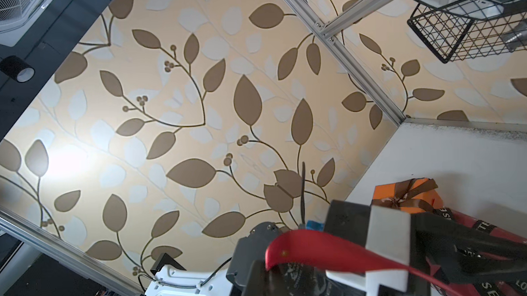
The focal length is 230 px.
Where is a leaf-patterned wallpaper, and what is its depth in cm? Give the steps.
Pixel: (154, 152)
Endpoints: (101, 260), (294, 15)
Size in pixels = √((294 - 101)² + (260 - 15)²) = 312 px
Actual size ≈ 103.1 cm
Depth = focal length × actual size / size in pixels = 230 × 103.1 / 312 = 76.0 cm
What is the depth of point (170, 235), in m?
0.815
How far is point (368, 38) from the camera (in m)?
0.649
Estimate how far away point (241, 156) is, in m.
0.818
